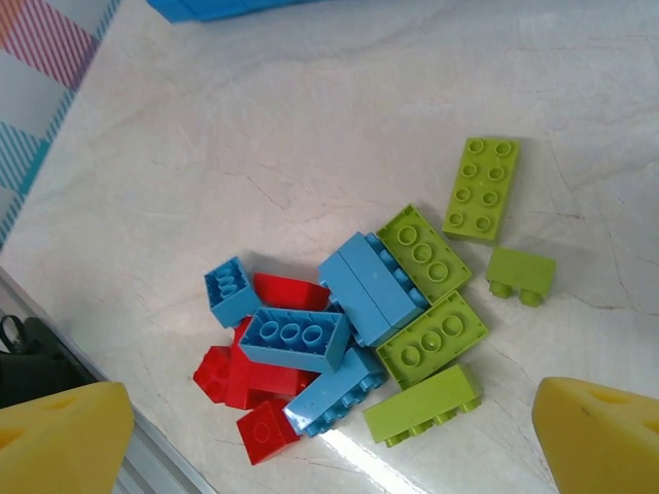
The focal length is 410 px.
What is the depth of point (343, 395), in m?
0.244
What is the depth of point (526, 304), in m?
0.221
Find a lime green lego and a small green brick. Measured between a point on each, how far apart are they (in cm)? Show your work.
Lime green lego: at (422, 252), depth ~ 26.5 cm
Small green brick: at (449, 328), depth ~ 24.6 cm
Offset in the image plane ~ 4.8 cm
Depth offset = 26.5 - 24.6 = 1.9 cm
Total distance = sqrt(offset in the image plane**2 + depth offset**2) = sqrt(4.8**2 + 1.9**2) = 5.2 cm
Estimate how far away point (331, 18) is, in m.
0.365
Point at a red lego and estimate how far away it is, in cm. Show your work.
Location: (266, 431)
Edge pixels: (259, 406), (276, 452)
Size in pixels = sqrt((276 - 259)**2 + (452 - 406)**2) = 49 px
Real size ~ 3.2 cm
Distance from the camera = focal length * real size / size in pixels = 410 * 3.2 / 49 = 26.8 cm
